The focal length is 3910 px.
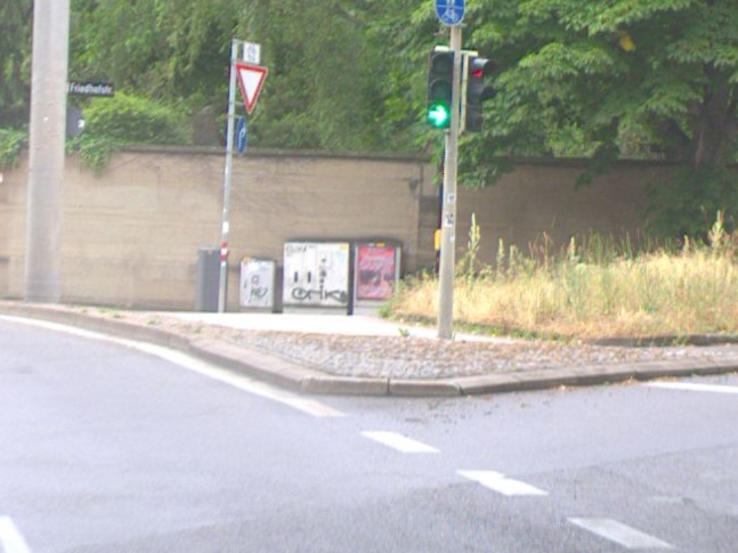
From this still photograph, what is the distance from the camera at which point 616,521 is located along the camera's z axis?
20.7 metres

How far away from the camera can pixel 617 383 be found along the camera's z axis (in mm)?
31563

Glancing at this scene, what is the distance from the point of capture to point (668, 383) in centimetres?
3161

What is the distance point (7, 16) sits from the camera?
68431mm

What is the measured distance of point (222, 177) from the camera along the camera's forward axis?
222 ft

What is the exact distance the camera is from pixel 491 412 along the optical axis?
1112 inches

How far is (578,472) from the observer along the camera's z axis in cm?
2341

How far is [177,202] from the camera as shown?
6788cm
